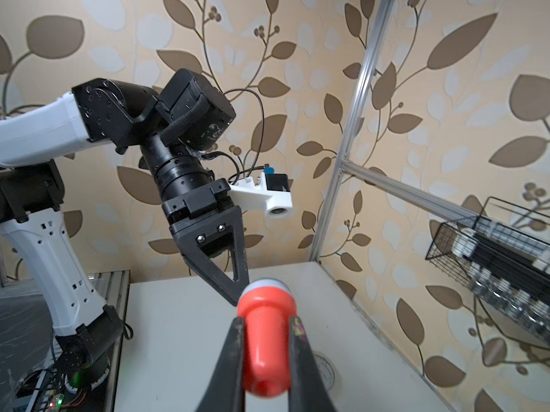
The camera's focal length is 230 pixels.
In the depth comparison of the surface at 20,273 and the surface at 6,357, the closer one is the surface at 6,357.
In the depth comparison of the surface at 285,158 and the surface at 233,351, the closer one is the surface at 233,351.
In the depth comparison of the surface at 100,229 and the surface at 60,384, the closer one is the surface at 60,384.
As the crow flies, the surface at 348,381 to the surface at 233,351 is 65.7 centimeters.
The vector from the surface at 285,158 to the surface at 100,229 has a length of 61.4 centimeters.
